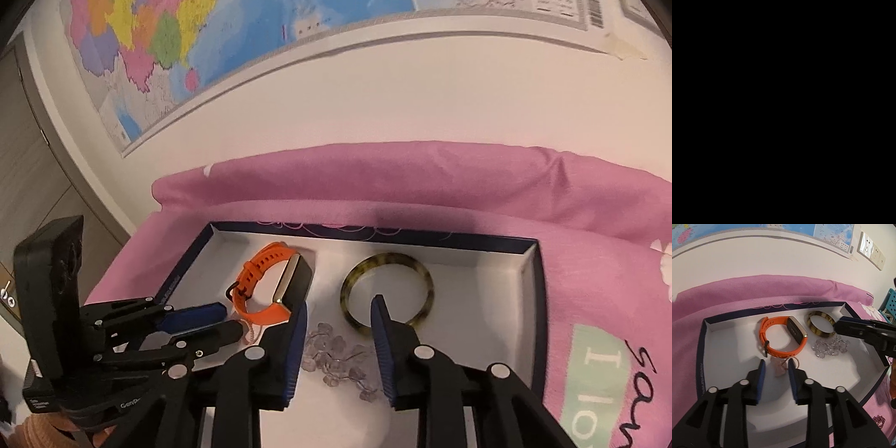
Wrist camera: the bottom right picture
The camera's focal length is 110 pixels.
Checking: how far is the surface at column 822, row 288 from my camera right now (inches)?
Approximately 10.3 inches
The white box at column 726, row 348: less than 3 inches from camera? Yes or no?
No
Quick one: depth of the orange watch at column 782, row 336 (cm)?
Approximately 16.0 centimetres
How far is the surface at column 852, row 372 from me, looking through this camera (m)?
Approximately 0.143 metres
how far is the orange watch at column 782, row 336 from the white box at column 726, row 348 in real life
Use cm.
Approximately 8.4 centimetres
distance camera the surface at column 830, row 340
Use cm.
Approximately 17.0 centimetres
